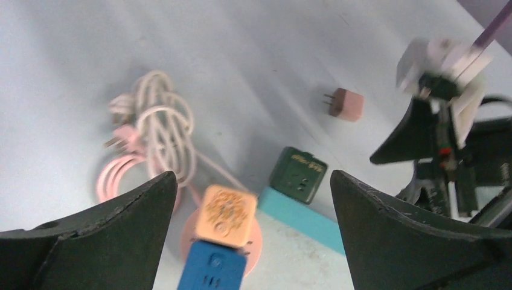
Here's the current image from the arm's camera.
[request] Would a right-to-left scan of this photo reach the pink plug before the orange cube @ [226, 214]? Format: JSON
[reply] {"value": "yes"}
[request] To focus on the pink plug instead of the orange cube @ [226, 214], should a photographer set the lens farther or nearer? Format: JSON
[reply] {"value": "farther"}
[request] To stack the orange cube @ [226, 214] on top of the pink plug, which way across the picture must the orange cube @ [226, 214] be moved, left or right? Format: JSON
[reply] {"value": "right"}
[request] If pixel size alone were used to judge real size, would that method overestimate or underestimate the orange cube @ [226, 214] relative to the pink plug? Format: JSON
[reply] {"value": "overestimate"}
